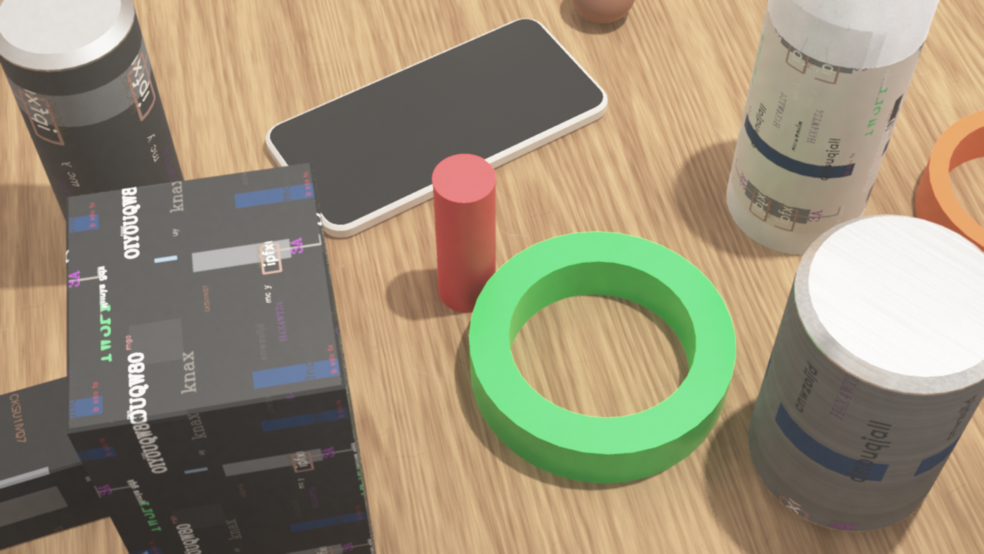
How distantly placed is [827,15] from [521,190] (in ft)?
0.585

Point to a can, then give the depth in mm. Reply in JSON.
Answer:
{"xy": [871, 372], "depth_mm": 432}

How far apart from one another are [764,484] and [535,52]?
0.250 m

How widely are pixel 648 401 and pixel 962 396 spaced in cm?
14.6

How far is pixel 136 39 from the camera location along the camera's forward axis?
50.3cm

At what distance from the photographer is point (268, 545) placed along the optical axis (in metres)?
0.374

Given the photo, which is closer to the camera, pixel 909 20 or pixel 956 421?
pixel 956 421

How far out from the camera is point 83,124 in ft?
1.663

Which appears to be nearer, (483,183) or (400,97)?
(483,183)

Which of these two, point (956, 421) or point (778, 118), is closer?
point (956, 421)

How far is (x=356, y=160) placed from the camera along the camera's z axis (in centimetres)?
61.8

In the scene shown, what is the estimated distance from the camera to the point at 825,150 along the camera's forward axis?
54.0 centimetres

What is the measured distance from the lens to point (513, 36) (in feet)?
2.188

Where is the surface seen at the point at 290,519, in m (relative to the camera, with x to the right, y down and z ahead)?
(-0.055, 0.066, 0.364)

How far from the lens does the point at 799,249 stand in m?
0.594

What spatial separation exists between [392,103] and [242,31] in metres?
0.099

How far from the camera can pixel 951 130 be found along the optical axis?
608 millimetres

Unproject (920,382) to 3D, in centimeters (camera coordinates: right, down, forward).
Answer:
(13.8, 3.4, 43.0)
